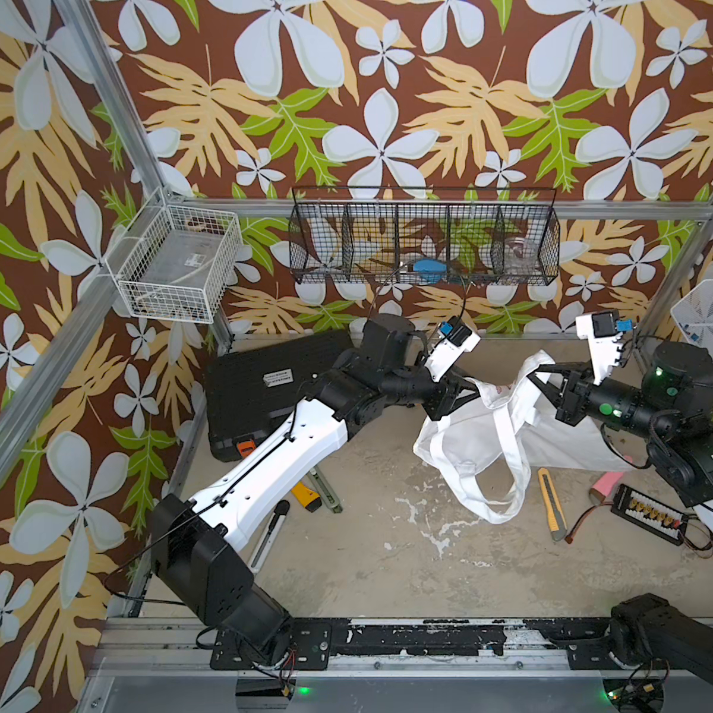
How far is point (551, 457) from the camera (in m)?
0.87
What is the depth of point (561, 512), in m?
0.90
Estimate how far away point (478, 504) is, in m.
0.70
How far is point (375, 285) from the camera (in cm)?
115.0
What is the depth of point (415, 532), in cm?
89.0
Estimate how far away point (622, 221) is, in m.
1.00
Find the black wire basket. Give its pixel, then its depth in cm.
(480, 236), 99.3 cm
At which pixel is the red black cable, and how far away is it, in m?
(584, 514), 0.909 m
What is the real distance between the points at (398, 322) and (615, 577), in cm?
66.0
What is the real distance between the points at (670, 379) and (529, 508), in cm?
52.4
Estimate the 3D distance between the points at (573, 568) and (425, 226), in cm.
77.9
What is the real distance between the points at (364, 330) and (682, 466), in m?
0.39
